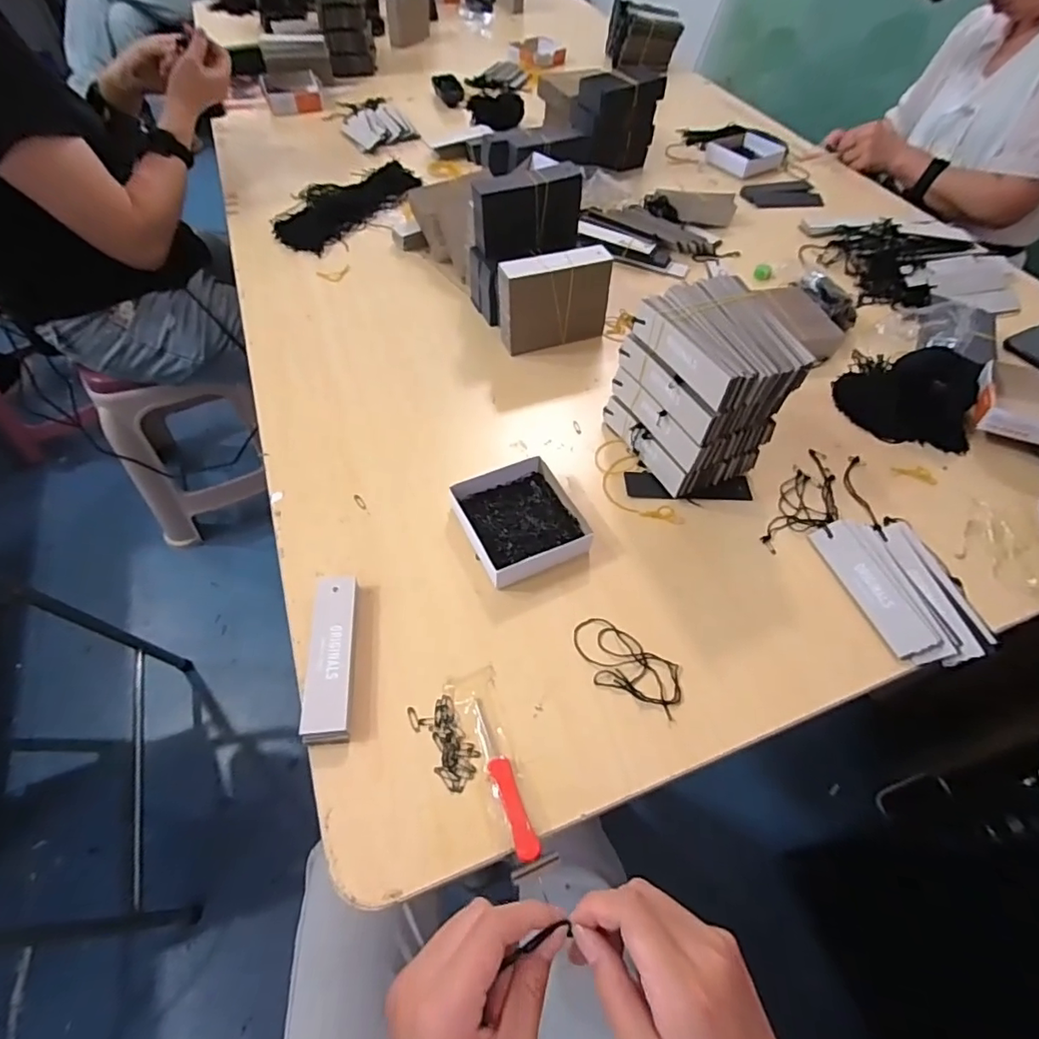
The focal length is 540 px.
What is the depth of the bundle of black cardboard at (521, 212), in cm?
64.3
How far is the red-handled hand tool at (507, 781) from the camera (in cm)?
37.9
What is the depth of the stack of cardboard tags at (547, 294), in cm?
64.0
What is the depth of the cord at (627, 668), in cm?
43.3
